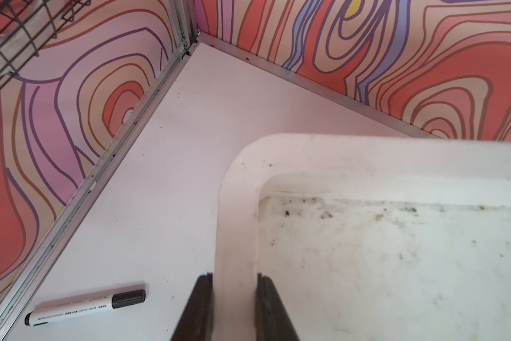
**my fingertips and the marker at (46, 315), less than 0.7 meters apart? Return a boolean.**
true

